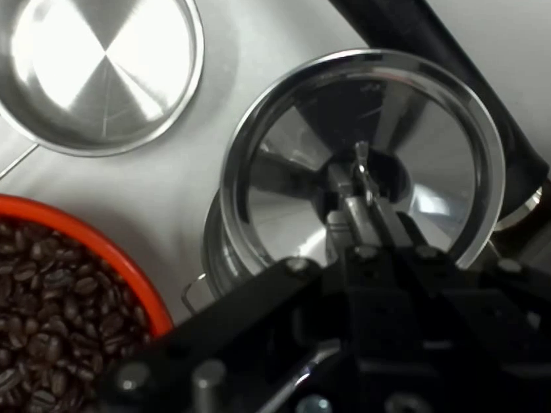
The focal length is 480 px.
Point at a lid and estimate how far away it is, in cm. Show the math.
Position in the image: (373, 95)
Edges: (224, 164), (502, 155)
Span in pixels = √((502 − 224)² + (164 − 155)²) = 278 px
Real span ≈ 10.3 cm
Depth = focal length × real span ÷ span in pixels = 480 × 10.3 ÷ 278 = 17.8 cm
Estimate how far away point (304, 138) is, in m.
0.177
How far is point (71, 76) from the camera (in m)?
0.238
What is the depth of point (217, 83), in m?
0.243
